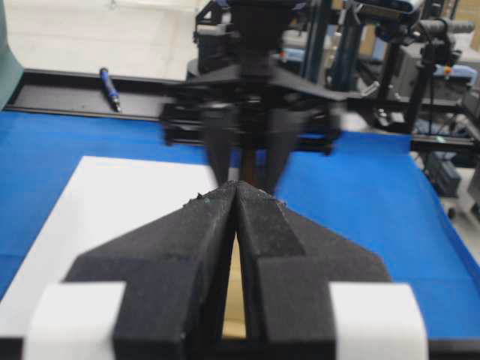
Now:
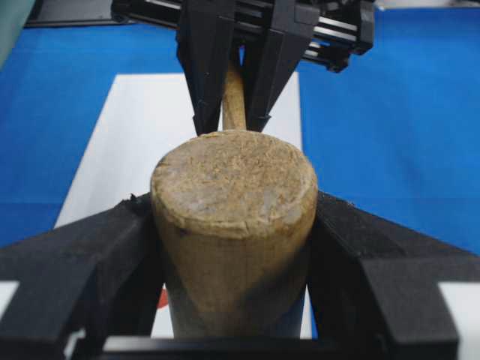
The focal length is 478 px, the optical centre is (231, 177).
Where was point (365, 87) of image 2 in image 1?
[292, 188]
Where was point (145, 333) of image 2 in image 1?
on the gripper
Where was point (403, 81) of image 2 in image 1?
[323, 186]
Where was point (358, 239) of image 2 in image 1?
on the gripper
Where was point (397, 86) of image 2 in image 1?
[317, 190]
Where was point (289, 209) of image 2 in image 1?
moved
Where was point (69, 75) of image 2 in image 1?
[40, 153]
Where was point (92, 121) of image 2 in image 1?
[57, 192]
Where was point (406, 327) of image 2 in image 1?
on the gripper
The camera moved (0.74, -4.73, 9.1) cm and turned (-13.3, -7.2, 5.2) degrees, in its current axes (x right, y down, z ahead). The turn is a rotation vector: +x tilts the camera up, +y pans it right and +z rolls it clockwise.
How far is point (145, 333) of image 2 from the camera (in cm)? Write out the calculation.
In image 1: it moves with the camera, so can't triangulate
Depth by eye: about 12.7 cm
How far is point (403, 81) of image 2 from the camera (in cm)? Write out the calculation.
In image 1: (323, 186)
Lens distortion: small
With the camera's turn undone = (323, 186) rotated by (13.3, 7.2, -5.2) degrees = (386, 60)
Parallax in y = 60 - 81 = -21 px
Pixels from centre = 60 - 177 = -117 px
Depth = (focal length * move down - pixels from centre * move ahead) / parallax = (478 * (-4.73) - (-117) * 9.1) / (-21) = (-2260.94 - (-1064.7)) / (-21) = -1196.24 / (-21) = 57.0 cm
